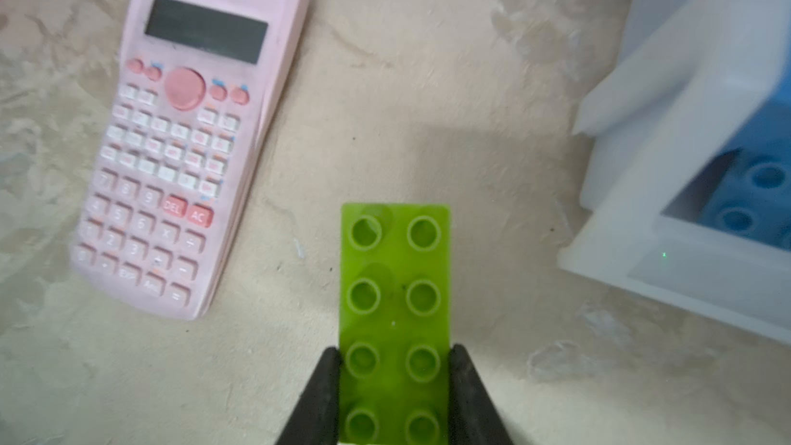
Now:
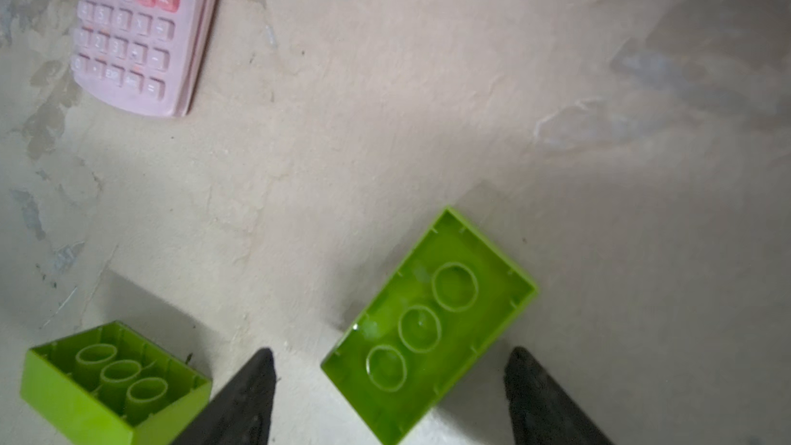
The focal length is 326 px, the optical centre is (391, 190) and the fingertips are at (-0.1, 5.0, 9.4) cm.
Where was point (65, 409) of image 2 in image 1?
out of view
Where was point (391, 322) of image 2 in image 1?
out of view
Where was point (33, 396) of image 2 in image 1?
out of view
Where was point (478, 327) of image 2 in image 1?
out of view
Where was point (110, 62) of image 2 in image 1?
[124, 259]
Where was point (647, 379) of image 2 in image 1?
out of view
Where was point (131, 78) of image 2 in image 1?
[152, 282]
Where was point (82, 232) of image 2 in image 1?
[61, 424]
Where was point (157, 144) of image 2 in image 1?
[167, 335]
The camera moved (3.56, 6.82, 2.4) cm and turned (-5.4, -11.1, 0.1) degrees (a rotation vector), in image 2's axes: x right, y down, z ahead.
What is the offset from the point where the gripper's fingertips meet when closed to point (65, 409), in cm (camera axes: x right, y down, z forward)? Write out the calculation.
In image 1: out of view, so can't triangulate
Estimated depth ≈ 11.7 cm
Right of the camera ≈ -11.8 cm
Down from the camera ≈ 7.4 cm
Offset = (right, down, depth) - fingertips = (-11.8, 7.4, 11.7) - (-0.1, 5.0, 9.4) = (-11.7, 2.4, 2.3) cm
Between the fingers? no
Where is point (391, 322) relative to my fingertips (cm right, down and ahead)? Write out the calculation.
In image 1: out of view, so can't triangulate
Estimated depth ≈ 9.9 cm
Right of the camera ≈ 0.0 cm
Down from the camera ≈ 3.8 cm
Offset = (right, down, depth) - fingertips = (0.0, 3.8, 9.9) - (-0.1, 5.0, 9.4) = (0.1, -1.2, 0.5) cm
Between the fingers? maybe
